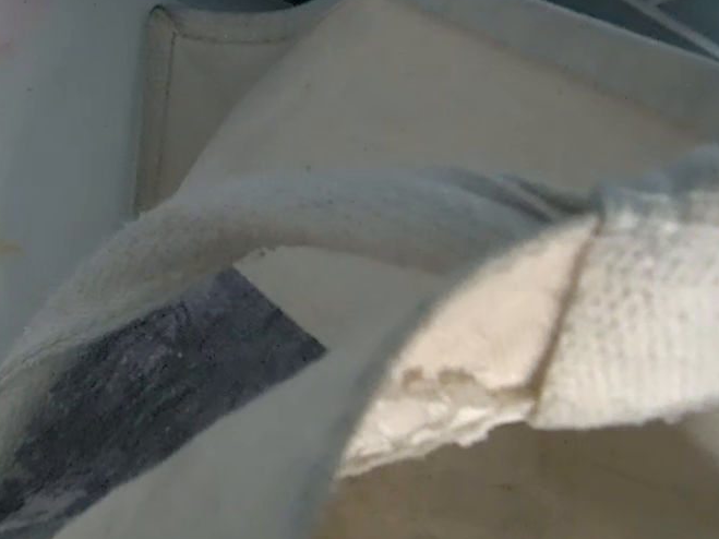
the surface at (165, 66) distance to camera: 306 millimeters
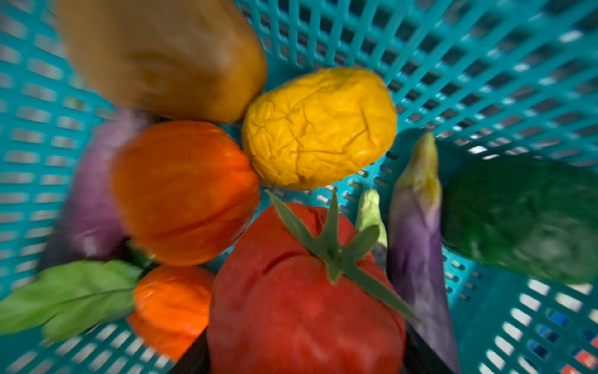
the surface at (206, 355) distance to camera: 78 millimeters
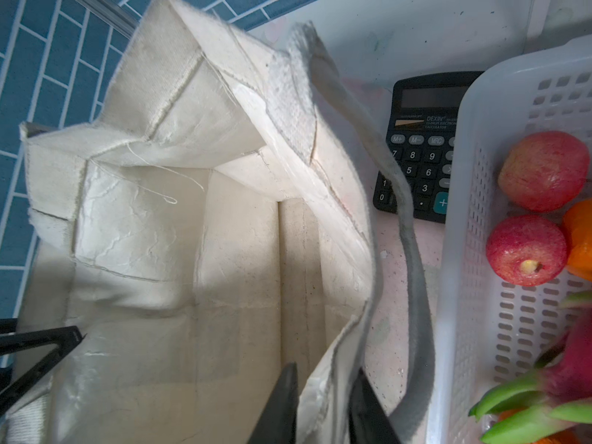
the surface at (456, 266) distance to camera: 174 millimeters
